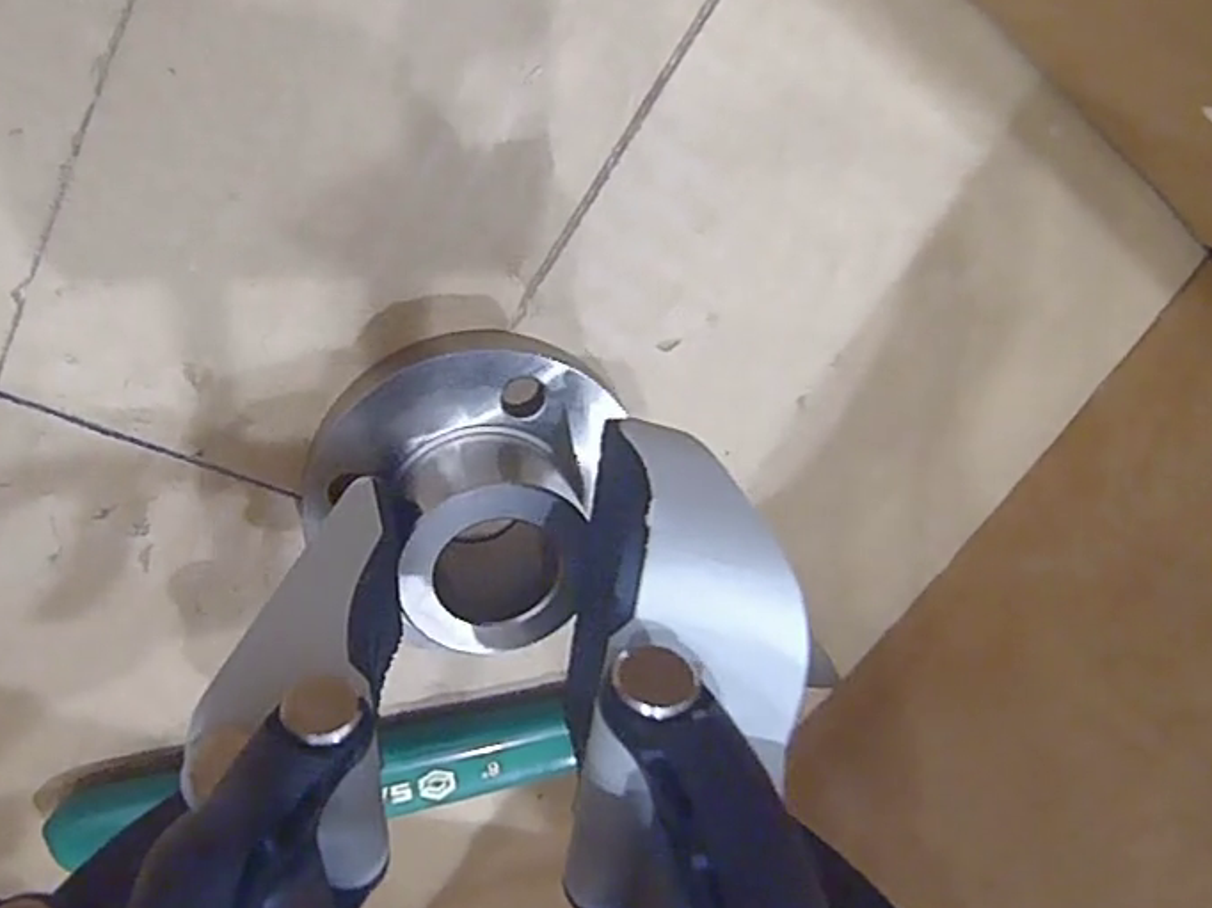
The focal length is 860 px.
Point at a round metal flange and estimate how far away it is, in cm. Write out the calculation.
Location: (484, 429)
Opposite edges: (414, 635), (491, 332)
Size in the image = √((491 − 414)² + (635 − 332)²) = 313 px
Actual size ≈ 4.7 cm
Distance from the camera = focal length × actual size ÷ size in the image = 860 × 4.7 ÷ 313 = 12.9 cm
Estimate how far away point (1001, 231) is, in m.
0.138
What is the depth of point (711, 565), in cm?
10.2
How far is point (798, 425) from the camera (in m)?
0.151
